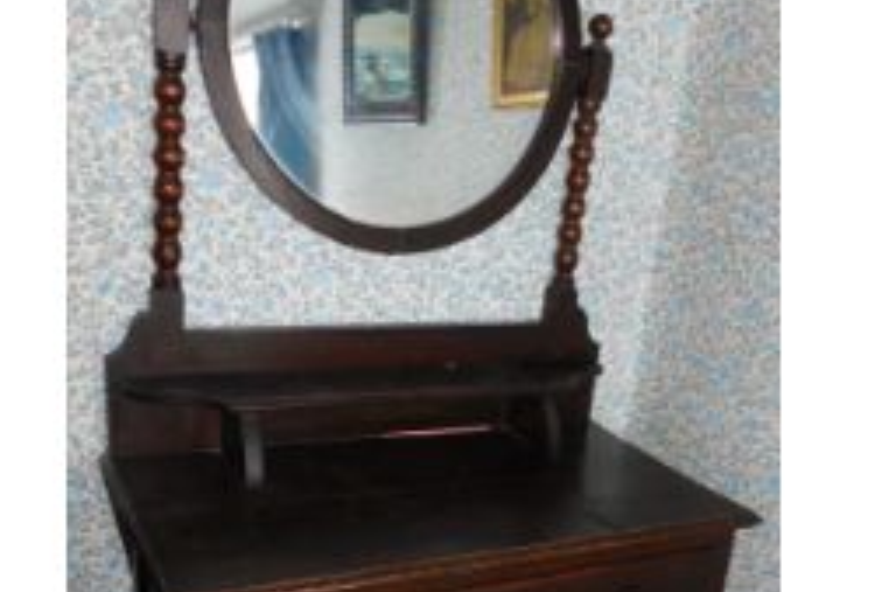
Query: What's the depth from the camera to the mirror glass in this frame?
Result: Looks like 155 cm.
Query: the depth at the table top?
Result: The camera is 145 cm from the table top.
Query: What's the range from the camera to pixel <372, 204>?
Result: I'd estimate 162 cm.
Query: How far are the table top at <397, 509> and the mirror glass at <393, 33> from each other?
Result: Around 67 cm.
